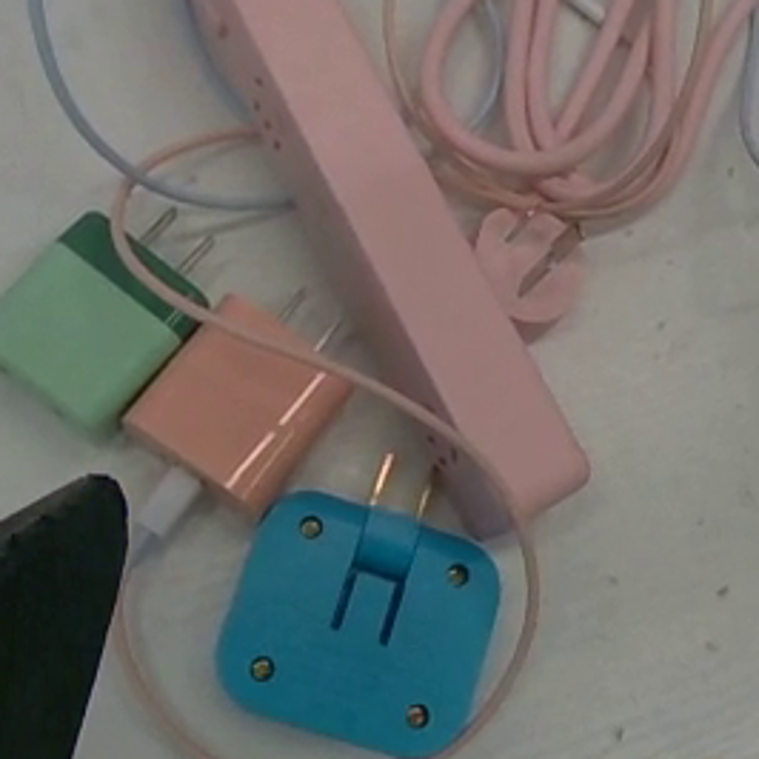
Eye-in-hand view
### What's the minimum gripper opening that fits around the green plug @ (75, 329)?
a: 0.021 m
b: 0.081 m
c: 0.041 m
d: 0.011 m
c: 0.041 m

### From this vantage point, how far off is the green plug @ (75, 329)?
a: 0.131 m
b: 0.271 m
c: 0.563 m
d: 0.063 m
b: 0.271 m

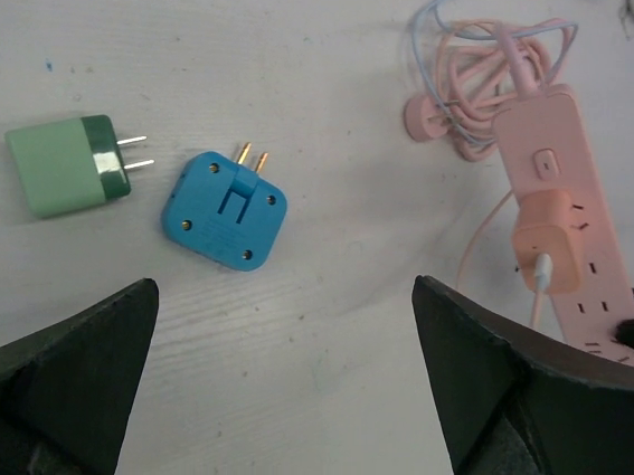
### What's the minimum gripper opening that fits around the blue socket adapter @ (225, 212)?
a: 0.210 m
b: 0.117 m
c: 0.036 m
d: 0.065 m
d: 0.065 m

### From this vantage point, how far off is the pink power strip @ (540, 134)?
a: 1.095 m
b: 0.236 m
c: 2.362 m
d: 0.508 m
b: 0.236 m

